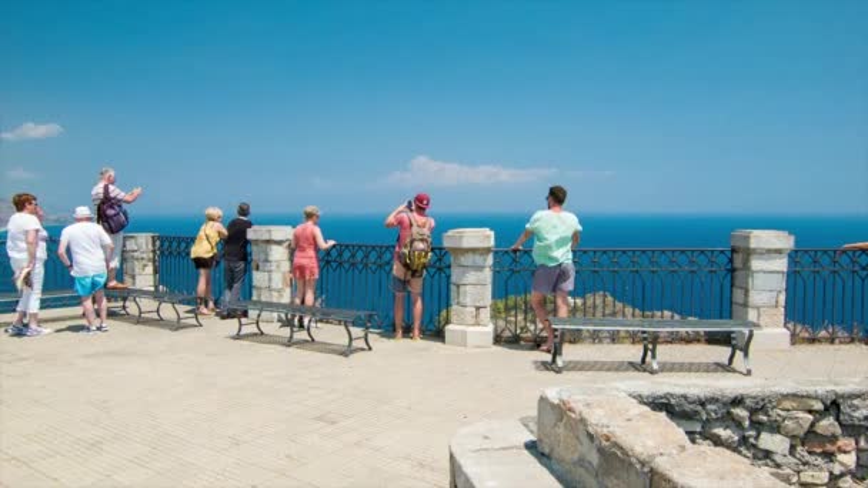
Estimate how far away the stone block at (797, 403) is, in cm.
467.2
